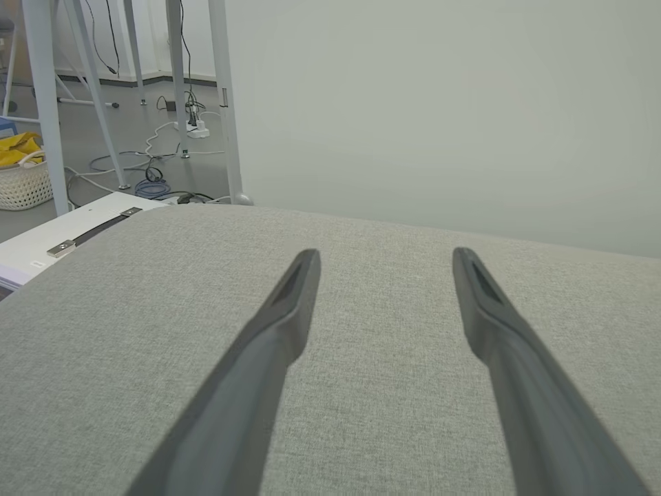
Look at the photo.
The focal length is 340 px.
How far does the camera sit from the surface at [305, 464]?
The camera is 19.6 cm from the surface at [305, 464].

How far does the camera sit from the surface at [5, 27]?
The camera is 184.1 cm from the surface at [5, 27].

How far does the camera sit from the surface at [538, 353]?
The camera is 6.5 cm from the surface at [538, 353].

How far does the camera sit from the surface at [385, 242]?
The camera is 39.1 cm from the surface at [385, 242].

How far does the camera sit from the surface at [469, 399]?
The camera is 22.4 cm from the surface at [469, 399].

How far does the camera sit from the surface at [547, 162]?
The camera is 54.8 cm from the surface at [547, 162].

